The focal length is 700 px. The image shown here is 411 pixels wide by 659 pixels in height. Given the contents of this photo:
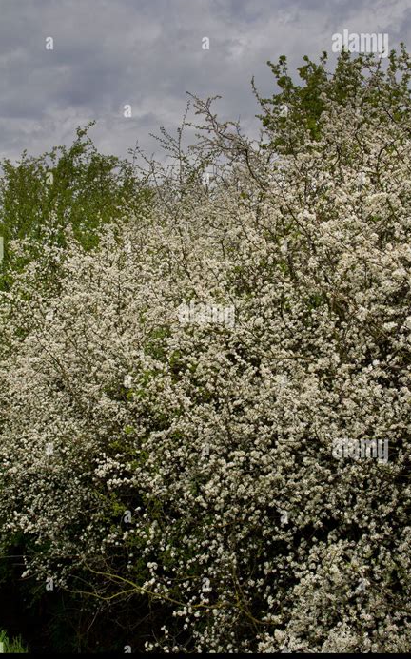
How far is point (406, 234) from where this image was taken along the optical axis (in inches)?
215

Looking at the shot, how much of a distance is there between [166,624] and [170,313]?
109 inches

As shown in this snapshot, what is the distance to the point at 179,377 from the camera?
6.31 meters

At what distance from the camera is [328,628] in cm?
445

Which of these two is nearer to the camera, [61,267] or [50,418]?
[50,418]

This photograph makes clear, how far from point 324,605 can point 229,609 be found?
0.91 metres

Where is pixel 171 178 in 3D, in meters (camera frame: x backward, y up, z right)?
(-10.48, 2.26, -0.51)

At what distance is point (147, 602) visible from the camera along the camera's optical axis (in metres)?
6.43

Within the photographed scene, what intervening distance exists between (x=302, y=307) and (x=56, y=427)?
8.45 ft

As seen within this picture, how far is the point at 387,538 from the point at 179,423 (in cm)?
169

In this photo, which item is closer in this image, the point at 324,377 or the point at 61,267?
the point at 324,377

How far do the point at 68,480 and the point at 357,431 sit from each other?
339 cm

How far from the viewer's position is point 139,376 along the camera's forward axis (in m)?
6.20

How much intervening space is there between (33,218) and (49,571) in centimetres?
1190

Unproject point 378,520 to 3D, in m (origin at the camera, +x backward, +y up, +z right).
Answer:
(-4.60, -1.26, 1.14)

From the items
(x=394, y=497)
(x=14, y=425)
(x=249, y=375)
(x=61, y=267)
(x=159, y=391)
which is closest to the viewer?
(x=394, y=497)

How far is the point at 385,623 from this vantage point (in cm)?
411

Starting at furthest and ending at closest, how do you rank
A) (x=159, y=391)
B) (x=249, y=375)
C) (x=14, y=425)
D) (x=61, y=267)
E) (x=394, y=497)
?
1. (x=61, y=267)
2. (x=14, y=425)
3. (x=159, y=391)
4. (x=249, y=375)
5. (x=394, y=497)

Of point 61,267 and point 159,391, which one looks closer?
point 159,391

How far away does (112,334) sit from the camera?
6.44 meters

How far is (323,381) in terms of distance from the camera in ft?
16.7

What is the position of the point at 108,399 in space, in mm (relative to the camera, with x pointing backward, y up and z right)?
(-6025, -608, -834)

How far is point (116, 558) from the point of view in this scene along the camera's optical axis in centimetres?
681
